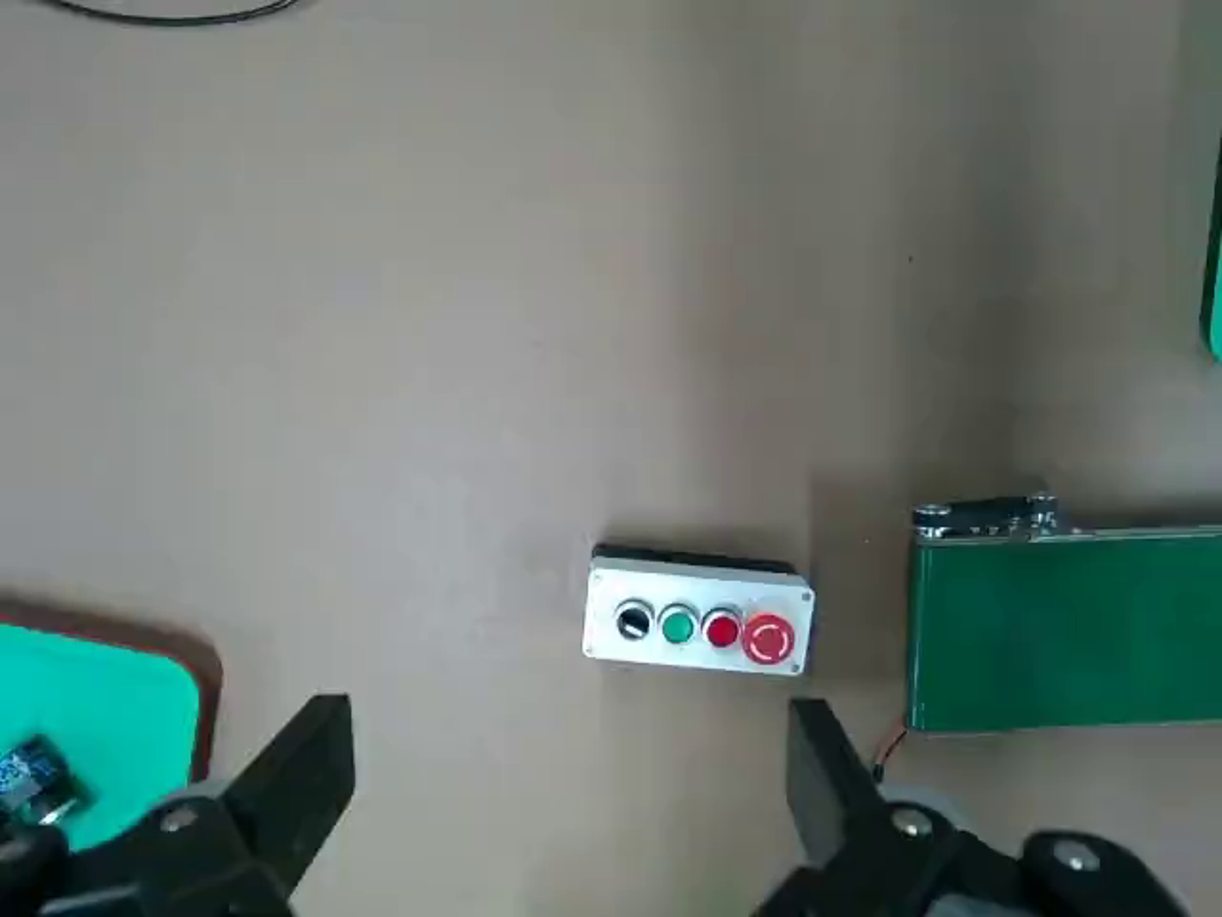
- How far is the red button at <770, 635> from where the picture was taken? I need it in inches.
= 21.3
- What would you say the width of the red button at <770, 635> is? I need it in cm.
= 3.6
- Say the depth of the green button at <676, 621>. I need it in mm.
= 548
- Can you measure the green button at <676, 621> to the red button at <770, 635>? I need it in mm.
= 69
